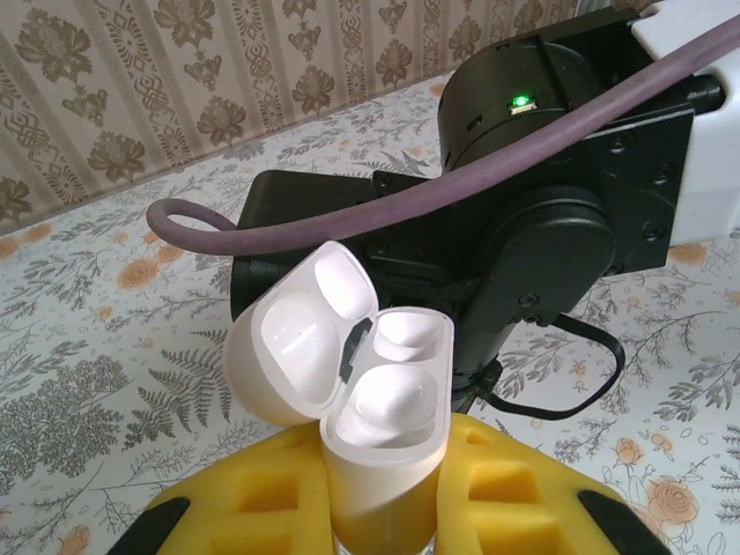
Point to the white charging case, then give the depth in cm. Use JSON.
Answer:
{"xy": [387, 457], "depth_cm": 6.7}

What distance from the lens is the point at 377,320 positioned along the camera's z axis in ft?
0.349

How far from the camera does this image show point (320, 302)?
0.295ft

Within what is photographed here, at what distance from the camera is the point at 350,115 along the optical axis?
65.3 centimetres

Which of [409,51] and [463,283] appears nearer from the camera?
[463,283]

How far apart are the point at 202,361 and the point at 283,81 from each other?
16.58 inches

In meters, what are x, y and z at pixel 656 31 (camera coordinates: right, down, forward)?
(0.083, -0.072, 0.130)

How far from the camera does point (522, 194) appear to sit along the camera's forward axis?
124 millimetres

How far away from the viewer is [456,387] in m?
0.216

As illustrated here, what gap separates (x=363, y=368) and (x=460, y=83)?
11.8cm

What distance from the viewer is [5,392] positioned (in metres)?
0.388

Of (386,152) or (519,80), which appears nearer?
(519,80)

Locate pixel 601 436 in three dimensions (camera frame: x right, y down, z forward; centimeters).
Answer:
(17.2, 11.9, 33.7)

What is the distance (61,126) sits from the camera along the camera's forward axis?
20.66 inches

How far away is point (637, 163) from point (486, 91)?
0.052 m

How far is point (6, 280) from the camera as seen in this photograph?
47.5cm

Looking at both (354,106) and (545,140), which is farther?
(354,106)
